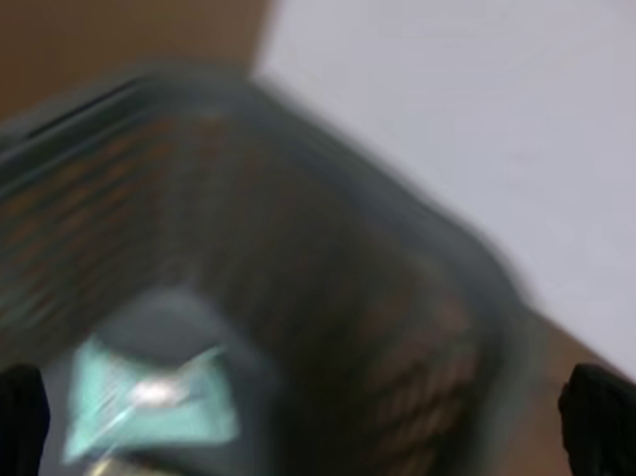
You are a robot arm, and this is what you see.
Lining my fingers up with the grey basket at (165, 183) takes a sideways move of 10.4 centimeters left.
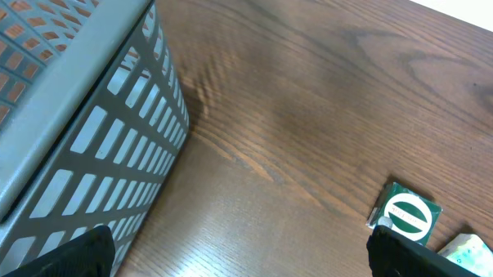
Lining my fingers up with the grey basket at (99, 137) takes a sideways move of 7.9 centimeters left.
